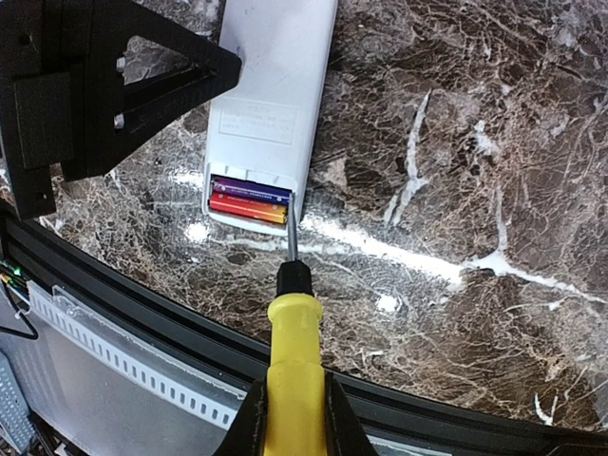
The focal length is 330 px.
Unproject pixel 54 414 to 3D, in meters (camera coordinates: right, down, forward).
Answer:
(-0.425, 0.329, 0.401)

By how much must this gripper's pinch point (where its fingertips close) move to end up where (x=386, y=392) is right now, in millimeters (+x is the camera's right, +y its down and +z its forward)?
(65, 65, 112)

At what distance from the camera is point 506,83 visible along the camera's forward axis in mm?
128

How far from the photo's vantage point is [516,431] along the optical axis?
7.63 inches

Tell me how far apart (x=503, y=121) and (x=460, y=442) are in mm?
250

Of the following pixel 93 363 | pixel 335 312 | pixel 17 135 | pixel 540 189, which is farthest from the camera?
pixel 93 363

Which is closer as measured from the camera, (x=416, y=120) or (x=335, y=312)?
(x=416, y=120)

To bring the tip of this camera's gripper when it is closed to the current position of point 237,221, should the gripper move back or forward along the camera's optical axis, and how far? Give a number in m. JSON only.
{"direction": "forward", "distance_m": 0.080}

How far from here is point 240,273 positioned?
19.9 centimetres

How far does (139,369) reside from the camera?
0.26m

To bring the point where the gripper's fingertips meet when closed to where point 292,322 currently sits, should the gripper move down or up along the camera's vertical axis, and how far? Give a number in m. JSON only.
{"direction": "up", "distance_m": 0.022}

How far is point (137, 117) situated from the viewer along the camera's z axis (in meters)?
0.11

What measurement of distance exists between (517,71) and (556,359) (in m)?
0.19

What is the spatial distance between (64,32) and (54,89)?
0.02m

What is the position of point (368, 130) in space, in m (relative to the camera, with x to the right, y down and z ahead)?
(0.036, -0.049, 0.154)

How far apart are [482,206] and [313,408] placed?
0.13m

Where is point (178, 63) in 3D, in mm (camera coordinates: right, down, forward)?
(-68, -96, 164)

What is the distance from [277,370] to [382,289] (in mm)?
109

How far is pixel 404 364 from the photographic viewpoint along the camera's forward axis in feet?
0.64

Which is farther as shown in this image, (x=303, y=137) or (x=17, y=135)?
(x=303, y=137)

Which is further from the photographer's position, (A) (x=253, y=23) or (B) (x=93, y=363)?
(B) (x=93, y=363)

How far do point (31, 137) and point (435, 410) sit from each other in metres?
0.28

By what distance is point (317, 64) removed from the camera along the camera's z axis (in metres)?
0.13

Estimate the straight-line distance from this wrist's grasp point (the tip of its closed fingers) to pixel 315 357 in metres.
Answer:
0.01

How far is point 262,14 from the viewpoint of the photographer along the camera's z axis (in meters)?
0.13

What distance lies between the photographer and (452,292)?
171 mm

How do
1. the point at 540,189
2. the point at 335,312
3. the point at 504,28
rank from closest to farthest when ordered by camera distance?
the point at 504,28, the point at 540,189, the point at 335,312
